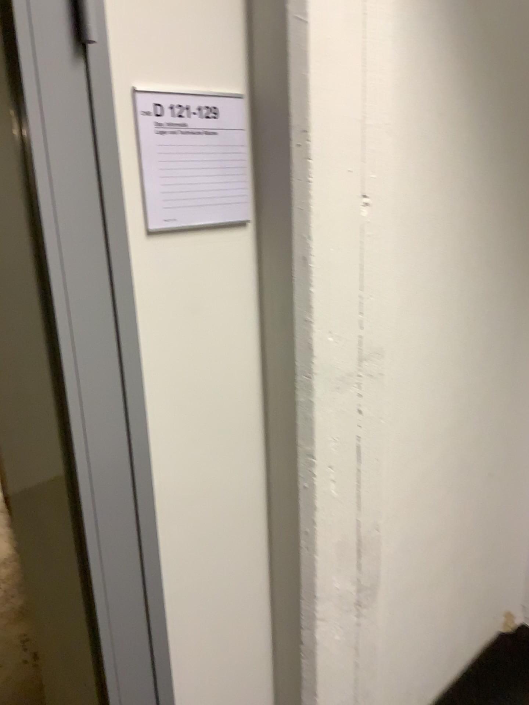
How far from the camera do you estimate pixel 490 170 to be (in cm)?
146

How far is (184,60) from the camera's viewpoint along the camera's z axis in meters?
0.95

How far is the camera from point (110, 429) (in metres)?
0.98

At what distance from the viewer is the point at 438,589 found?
1.71 m

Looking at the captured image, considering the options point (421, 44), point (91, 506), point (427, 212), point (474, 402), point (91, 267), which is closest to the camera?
point (91, 267)

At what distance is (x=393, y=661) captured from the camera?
5.23ft

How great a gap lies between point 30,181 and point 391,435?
3.07ft

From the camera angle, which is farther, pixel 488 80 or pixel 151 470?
pixel 488 80

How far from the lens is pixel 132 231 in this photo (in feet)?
3.08

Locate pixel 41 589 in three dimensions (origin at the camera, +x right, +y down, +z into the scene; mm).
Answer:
(-660, 727, 1742)

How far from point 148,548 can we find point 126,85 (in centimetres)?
79

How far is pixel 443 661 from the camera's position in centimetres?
183

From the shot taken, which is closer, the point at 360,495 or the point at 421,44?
the point at 421,44

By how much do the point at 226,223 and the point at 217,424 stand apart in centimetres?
38

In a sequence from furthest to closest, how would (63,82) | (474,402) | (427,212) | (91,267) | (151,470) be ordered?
1. (474,402)
2. (427,212)
3. (151,470)
4. (91,267)
5. (63,82)

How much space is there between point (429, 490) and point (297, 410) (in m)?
0.63

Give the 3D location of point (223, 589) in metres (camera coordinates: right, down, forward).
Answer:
(-0.09, 0.52, 1.24)

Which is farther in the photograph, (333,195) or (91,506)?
(333,195)

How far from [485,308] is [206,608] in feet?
3.35

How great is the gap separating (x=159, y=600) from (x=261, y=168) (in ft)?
2.72

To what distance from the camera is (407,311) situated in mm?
1322

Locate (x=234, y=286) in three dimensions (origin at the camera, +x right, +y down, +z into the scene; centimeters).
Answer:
(-5, -11, 110)

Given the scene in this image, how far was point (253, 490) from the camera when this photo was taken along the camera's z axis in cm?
125
